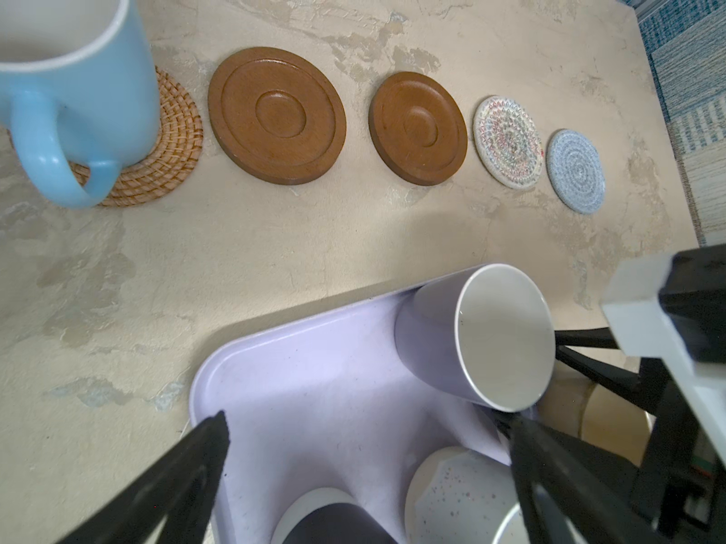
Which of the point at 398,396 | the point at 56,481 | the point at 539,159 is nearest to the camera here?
the point at 56,481

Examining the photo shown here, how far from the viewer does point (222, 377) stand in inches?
8.30

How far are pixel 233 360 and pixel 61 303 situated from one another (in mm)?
105

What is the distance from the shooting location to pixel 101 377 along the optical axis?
0.191m

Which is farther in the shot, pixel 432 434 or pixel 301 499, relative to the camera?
pixel 432 434

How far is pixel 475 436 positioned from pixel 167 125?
345 millimetres

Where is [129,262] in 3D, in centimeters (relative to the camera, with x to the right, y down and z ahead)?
(-15.5, -0.6, 20.4)

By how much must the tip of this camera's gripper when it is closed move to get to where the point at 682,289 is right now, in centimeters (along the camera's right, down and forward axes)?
(10.8, -4.3, 0.6)

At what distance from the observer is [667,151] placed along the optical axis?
1.623ft

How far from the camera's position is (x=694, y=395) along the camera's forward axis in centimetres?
11.4

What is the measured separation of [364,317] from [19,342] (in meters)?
0.213

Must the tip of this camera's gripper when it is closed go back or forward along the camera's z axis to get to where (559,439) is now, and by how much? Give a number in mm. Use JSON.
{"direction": "forward", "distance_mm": 63}

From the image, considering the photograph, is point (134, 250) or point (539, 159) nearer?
point (134, 250)

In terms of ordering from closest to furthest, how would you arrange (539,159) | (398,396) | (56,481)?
(56,481) < (398,396) < (539,159)

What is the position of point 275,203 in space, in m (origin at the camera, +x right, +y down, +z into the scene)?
(-0.071, -0.052, 0.245)

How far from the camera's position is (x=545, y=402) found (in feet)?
0.745

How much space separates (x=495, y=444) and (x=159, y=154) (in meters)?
0.357

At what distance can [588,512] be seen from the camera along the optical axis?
6.3 centimetres

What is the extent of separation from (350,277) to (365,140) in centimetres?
12.3

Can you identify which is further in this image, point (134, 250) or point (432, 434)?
point (432, 434)

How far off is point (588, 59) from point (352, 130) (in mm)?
431

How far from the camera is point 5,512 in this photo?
169 mm

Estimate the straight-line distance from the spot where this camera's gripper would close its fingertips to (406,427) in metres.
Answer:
0.179

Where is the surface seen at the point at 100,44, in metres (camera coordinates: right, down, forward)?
(-0.104, -0.084, 0.119)

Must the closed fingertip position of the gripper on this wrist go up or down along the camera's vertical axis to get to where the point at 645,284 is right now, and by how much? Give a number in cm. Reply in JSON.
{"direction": "up", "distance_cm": 4.4}

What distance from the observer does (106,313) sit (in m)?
0.196

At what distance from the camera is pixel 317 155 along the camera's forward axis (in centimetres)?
25.3
